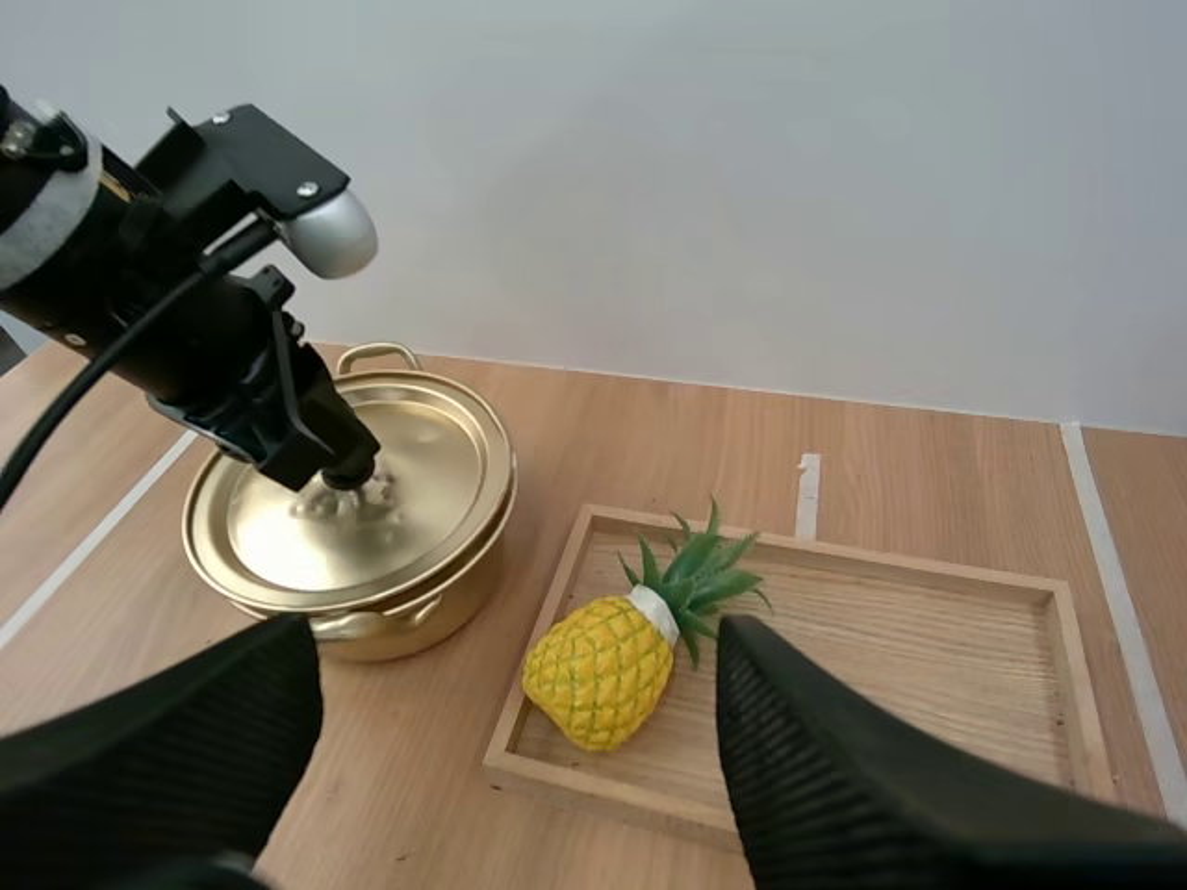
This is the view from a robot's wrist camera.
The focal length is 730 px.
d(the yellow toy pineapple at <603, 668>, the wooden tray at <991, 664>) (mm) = 198
